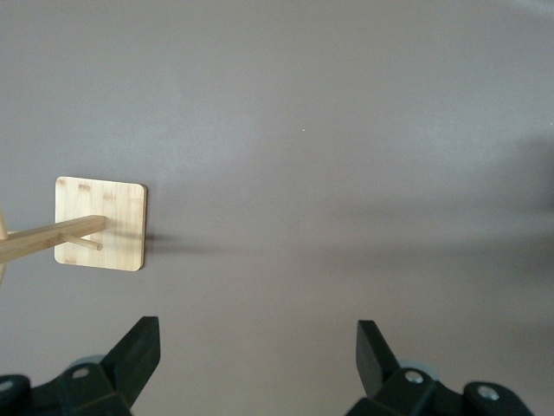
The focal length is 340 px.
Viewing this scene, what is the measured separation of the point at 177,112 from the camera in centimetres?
58.8

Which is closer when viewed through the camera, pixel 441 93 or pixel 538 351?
pixel 441 93

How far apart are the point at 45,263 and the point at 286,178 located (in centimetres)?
47.8

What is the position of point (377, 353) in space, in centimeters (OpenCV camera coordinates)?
(3.6, 5.2, 12.2)

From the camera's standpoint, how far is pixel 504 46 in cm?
56.8

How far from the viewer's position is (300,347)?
637mm

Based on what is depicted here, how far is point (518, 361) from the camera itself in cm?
63.4

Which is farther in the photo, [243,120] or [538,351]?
[538,351]

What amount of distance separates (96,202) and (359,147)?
0.479 m

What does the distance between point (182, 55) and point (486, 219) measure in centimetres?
61.4

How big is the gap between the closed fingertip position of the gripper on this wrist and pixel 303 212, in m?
0.449

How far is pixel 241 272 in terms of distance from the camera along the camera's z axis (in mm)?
621

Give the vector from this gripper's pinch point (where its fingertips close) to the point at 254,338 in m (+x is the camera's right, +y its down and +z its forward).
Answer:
(-0.038, 0.178, 0.471)

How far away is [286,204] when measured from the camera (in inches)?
23.81

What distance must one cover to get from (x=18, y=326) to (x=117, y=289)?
209 millimetres

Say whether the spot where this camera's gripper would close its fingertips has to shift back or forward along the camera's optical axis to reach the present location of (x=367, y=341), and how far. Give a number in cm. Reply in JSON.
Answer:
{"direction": "back", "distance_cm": 3.2}

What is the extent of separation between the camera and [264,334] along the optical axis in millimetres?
635

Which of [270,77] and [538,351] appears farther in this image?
[538,351]

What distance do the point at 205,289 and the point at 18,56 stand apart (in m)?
0.522

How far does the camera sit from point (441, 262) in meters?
0.614

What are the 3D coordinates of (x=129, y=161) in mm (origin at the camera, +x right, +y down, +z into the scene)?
(-269, -90, 599)

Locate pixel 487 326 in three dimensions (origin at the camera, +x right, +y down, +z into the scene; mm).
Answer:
(392, 216, 627)

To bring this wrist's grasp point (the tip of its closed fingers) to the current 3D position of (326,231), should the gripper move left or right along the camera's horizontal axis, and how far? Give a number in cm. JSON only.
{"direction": "right", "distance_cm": 9.6}

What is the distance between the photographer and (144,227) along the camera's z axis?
610mm

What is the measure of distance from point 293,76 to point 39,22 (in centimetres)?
44.5
